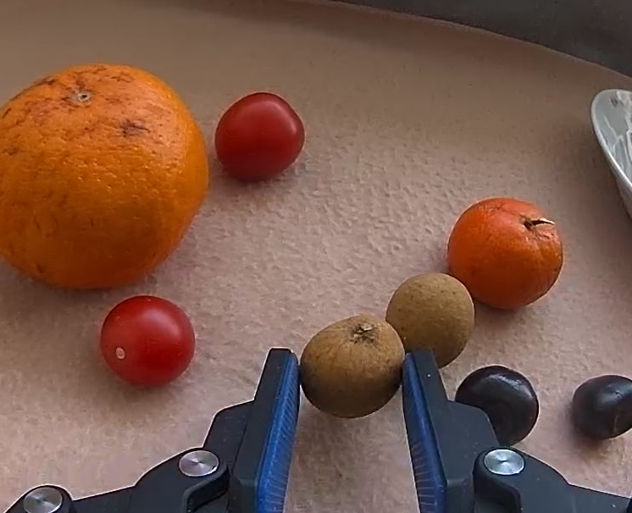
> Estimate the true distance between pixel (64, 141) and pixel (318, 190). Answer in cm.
10.1 centimeters
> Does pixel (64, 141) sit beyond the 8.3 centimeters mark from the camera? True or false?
true
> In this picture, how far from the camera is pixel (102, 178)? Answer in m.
0.118 meters
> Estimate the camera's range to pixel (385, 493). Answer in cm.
12.5 centimeters
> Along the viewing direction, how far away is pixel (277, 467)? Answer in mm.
86 millimeters
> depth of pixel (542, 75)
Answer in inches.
11.6 inches
